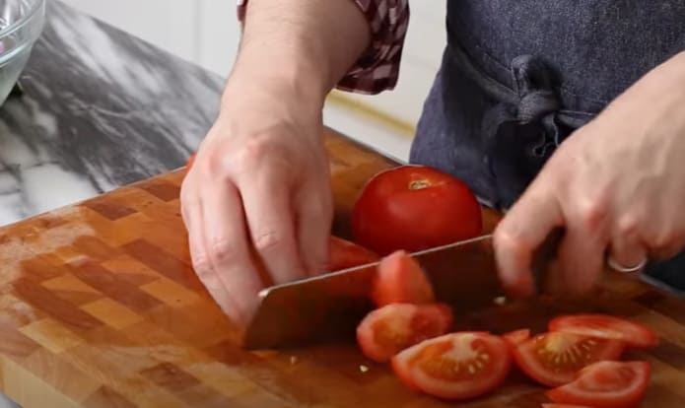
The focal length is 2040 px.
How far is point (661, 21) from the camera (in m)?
1.250
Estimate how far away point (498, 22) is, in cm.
132.7
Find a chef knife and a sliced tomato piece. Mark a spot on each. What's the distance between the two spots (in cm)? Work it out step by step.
Chef knife: pixel (355, 288), depth ≈ 118.4 cm
Sliced tomato piece: pixel (454, 365), depth ≈ 115.7 cm
Difference in the image plane ≈ 7.1 cm
Depth difference = 118.4 − 115.7 = 2.7 cm
Distance = √(difference in the image plane² + depth difference²) = √(7.1² + 2.7²) = 7.6 cm
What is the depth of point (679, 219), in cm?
115.9
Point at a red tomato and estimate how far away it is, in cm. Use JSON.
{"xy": [414, 210], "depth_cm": 124.0}
